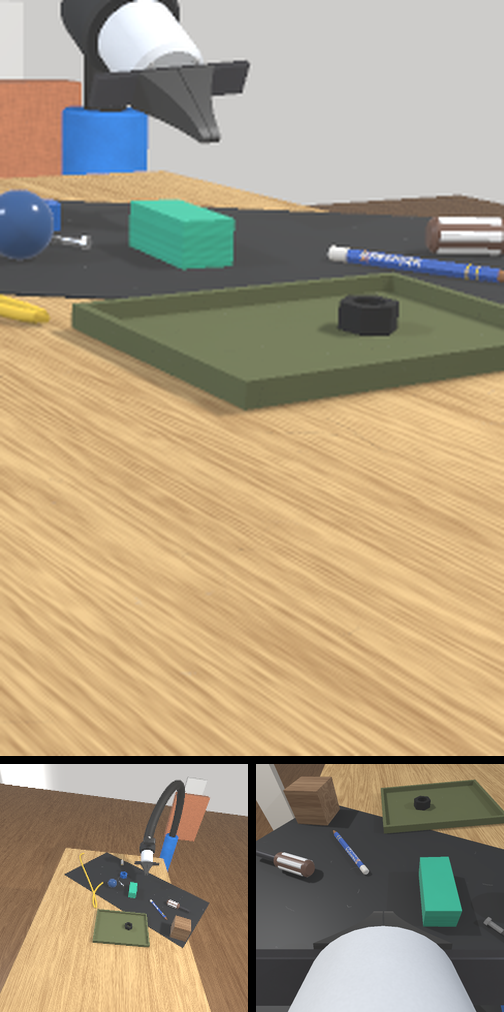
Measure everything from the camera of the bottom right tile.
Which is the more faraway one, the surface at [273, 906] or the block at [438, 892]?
The surface at [273, 906]
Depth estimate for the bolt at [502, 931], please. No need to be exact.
7 inches
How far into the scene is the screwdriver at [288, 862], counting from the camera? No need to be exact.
10 inches
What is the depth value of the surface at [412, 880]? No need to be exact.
9 inches
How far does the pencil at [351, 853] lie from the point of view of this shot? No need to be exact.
11 inches
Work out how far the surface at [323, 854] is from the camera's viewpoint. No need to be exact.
11 inches
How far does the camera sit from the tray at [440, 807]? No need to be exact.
13 inches
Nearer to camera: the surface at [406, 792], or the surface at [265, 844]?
The surface at [265, 844]
